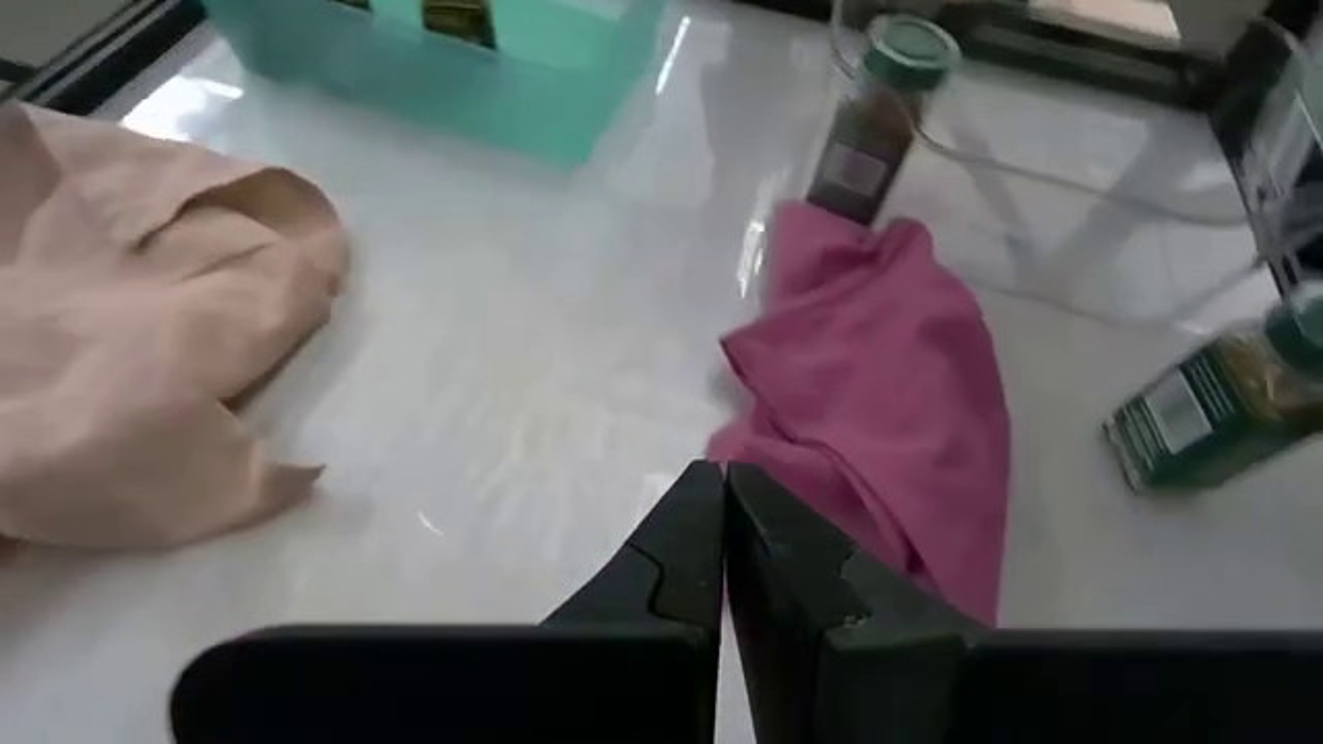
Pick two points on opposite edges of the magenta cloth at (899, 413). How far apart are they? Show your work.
Physical size ≈ 12.1 cm
Edge pixels: (750, 394), (1006, 427)
Apparent size = √((1006 − 750)² + (427 − 394)²) = 258 px
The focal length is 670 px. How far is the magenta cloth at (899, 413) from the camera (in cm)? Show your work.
Distance = focal length × physical size ÷ apparent size = 670 × 12.1 ÷ 258 = 31.4 cm
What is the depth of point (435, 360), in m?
0.322
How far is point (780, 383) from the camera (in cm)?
30.9
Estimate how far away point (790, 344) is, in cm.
32.3
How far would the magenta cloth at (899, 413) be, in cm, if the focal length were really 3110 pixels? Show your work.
Distance = focal length × physical size ÷ apparent size = 3110 × 12.1 ÷ 258 = 145.9 cm
